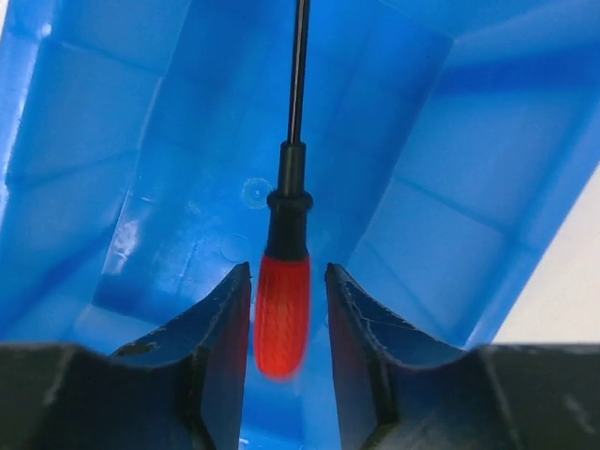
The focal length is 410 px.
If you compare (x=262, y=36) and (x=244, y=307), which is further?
(x=262, y=36)

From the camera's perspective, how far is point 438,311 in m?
0.145

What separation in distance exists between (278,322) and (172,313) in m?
0.097

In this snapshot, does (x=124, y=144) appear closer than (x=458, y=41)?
Yes

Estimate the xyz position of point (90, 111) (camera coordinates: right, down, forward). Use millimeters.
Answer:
(-70, -38, 134)

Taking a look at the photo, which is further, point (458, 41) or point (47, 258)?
point (458, 41)

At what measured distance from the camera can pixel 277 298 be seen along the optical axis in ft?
0.474

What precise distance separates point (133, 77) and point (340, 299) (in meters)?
0.125

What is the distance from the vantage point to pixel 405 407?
52 millimetres

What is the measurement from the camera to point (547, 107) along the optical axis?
0.424ft

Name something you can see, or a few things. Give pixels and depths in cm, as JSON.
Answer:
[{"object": "screwdriver", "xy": [282, 314], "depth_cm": 14.6}]

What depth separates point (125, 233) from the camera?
21.1 centimetres

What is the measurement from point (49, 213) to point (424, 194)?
0.485 ft

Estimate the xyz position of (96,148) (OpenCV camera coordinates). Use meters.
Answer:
(-0.076, -0.028, 0.149)

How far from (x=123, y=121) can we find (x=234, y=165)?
5.9cm

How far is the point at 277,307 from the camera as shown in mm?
146

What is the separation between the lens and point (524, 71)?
146 millimetres

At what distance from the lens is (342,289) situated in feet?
0.373
